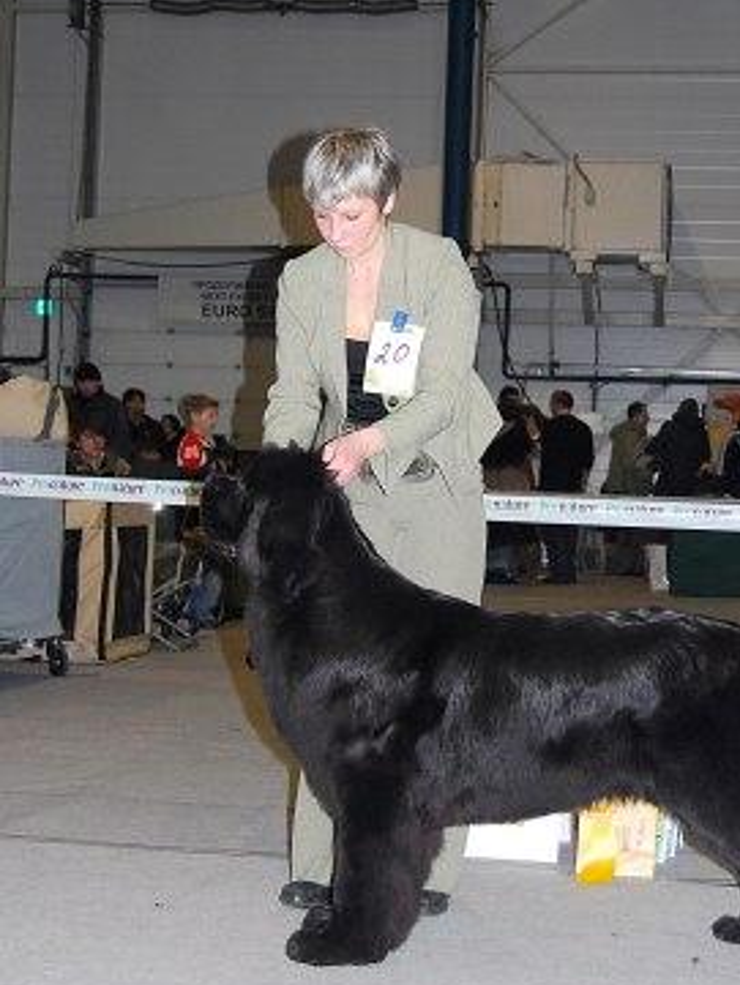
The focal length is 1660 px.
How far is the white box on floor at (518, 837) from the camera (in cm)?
384.4
